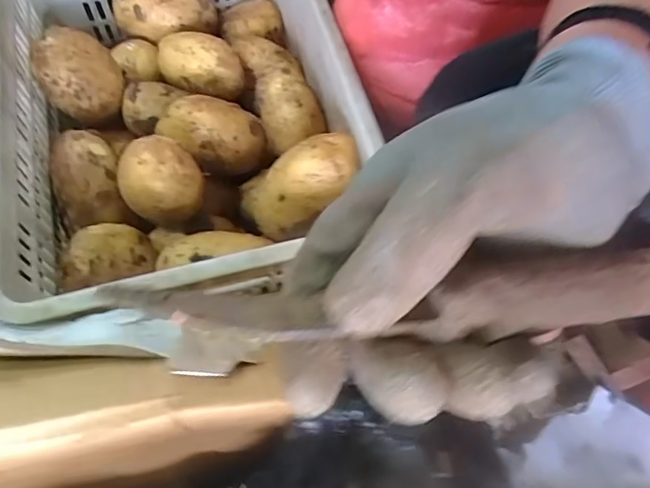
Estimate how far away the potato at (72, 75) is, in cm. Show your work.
Opposite edges: (79, 29), (79, 122)
Physical span ≈ 11.3 cm
Apparent span = 122 - 29 = 93 px
Focal length ≈ 510 px
Distance from the camera = focal length * physical span / apparent span = 510 * 11.3 / 93 = 62.0 cm
